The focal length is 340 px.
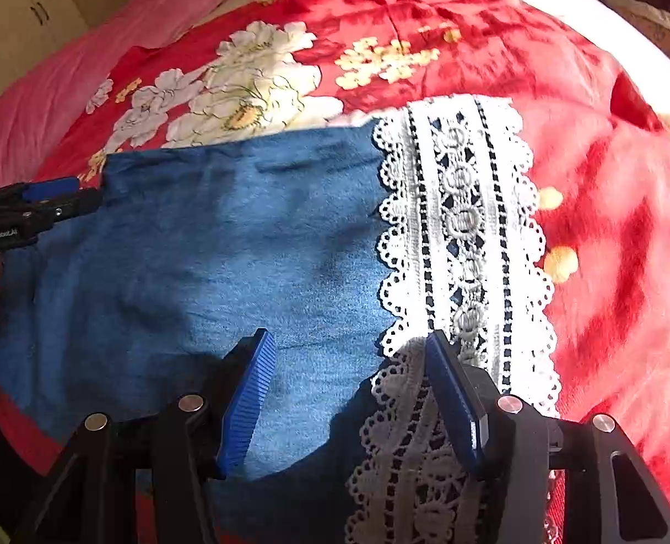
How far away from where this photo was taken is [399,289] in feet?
0.443

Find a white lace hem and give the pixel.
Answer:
[463,222]

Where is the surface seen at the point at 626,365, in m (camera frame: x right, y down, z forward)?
(0.108, 0.037, 0.088)

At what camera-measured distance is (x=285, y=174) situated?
18.4 cm

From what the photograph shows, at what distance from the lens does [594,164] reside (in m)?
0.136

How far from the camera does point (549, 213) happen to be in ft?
0.432

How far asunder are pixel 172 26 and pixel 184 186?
0.769 meters

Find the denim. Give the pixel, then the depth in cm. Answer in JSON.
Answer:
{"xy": [221, 244], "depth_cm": 17.8}

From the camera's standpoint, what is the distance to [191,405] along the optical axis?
0.075 metres

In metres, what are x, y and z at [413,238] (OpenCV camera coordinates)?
(0.033, -0.014, 0.140)

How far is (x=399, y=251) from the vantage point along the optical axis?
0.141 metres

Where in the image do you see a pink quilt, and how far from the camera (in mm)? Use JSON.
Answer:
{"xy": [176, 3], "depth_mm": 643}

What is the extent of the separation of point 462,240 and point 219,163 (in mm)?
165

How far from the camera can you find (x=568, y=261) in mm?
115

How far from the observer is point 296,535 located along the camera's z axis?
102 mm

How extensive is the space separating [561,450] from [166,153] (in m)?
0.287

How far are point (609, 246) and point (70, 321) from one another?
33.6 centimetres

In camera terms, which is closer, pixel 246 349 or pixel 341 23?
pixel 246 349

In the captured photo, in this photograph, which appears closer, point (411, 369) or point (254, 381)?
point (254, 381)

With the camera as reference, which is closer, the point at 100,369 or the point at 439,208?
the point at 439,208
